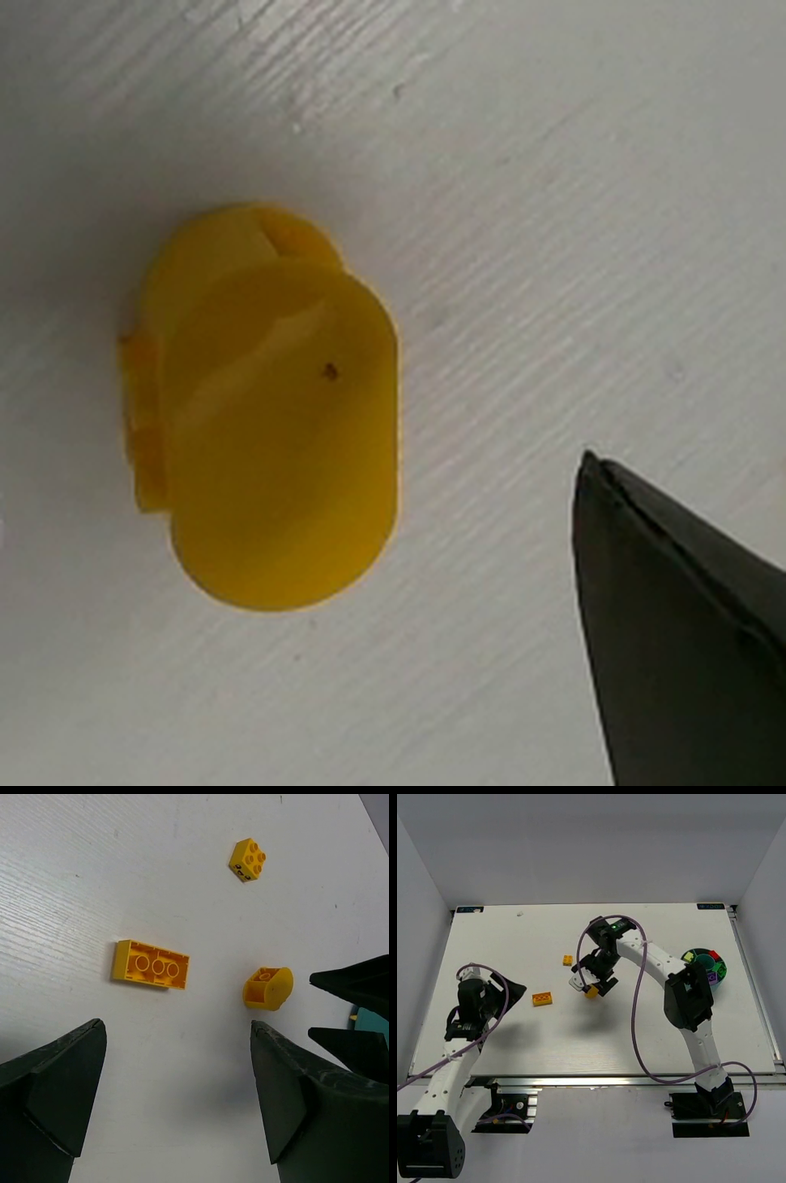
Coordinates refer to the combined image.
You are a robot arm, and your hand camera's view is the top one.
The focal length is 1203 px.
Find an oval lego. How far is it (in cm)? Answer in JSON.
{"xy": [260, 399], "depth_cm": 18.8}
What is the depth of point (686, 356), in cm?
24.5
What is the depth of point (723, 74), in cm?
22.3
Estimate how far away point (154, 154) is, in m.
0.202
